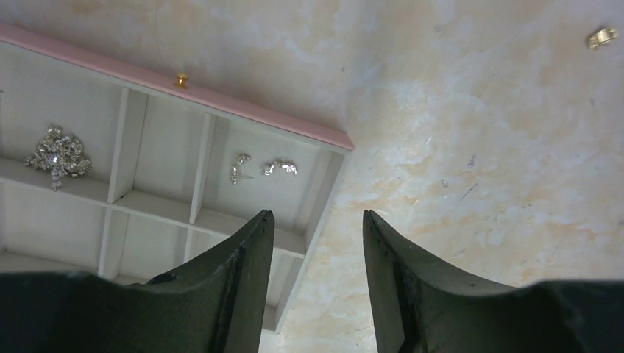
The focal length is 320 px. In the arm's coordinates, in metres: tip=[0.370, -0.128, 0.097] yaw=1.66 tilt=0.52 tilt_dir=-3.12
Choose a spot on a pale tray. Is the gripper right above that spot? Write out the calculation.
Pale tray: pixel (324, 193)
Where the gripper would land: (312, 164)
Error right in the image ≈ 0.009 m
Error up in the image ≈ -0.017 m
Image right, in the arm's axes = (cos(yaw), sin(yaw)) = (cos(1.66), sin(1.66)) = (-0.089, 0.996)
Image up, in the arm's axes = (-sin(yaw), cos(yaw)) = (-0.996, -0.089)
Move = error right × image right + error up × image up = 0.009 × (-0.089, 0.996) + (-0.017) × (-0.996, -0.089) = (0.016, 0.010) m
Goal = tip + move = (0.370, -0.128) + (0.016, 0.010) = (0.386, -0.118) m
Length of the move = √(0.016² + 0.010²) = 0.019 m
Lined up (within 0.02 m)? 0.019 < 0.02, so yes
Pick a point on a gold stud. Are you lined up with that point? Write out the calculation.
Gold stud: pixel (179, 79)
Where the gripper would land: (312, 164)
Error right in the image ≈ -0.078 m
Error up in the image ≈ 0.059 m
Image right, in the arm's axes = (cos(yaw), sin(yaw)) = (cos(1.66), sin(1.66)) = (-0.089, 0.996)
Image up, in the arm's axes = (-sin(yaw), cos(yaw)) = (-0.996, -0.089)
Move = error right × image right + error up × image up = -0.078 × (-0.089, 0.996) + 0.059 × (-0.996, -0.089) = (-0.052, -0.083) m
Goal = tip + move = (0.370, -0.128) + (-0.052, -0.083) = (0.318, -0.211) m
Length of the move = √((-0.052)² + (-0.083)²) = 0.098 m
Lined up (within 0.02 m)? 0.098 ≥ 0.02, so no
